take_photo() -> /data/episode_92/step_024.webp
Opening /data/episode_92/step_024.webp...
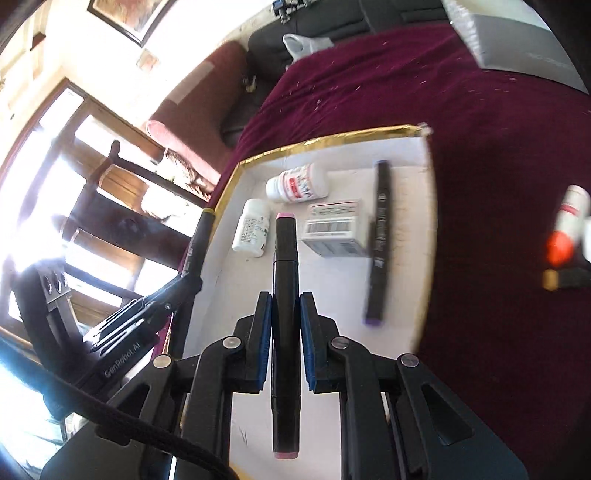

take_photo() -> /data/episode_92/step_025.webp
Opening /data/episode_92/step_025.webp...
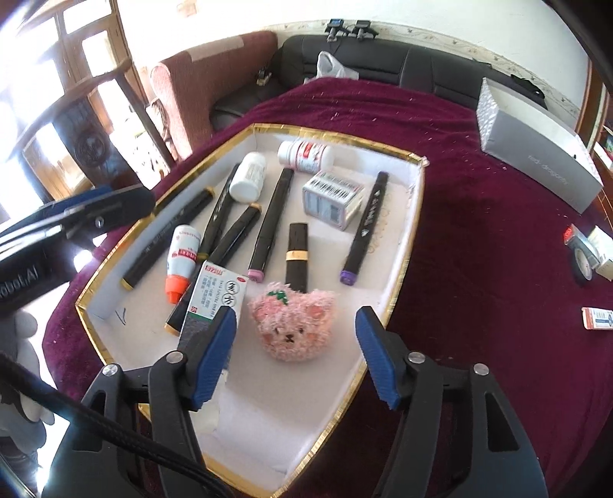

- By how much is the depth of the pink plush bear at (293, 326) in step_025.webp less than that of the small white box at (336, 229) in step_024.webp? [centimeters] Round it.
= 2
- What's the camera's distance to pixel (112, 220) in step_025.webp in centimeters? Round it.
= 9
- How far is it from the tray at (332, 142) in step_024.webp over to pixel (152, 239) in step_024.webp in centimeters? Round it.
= 59
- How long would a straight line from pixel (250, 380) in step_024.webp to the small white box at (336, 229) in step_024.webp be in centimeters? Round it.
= 12
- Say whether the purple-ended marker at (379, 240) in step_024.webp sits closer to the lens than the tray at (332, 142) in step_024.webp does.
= yes
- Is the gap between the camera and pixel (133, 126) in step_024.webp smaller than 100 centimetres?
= no
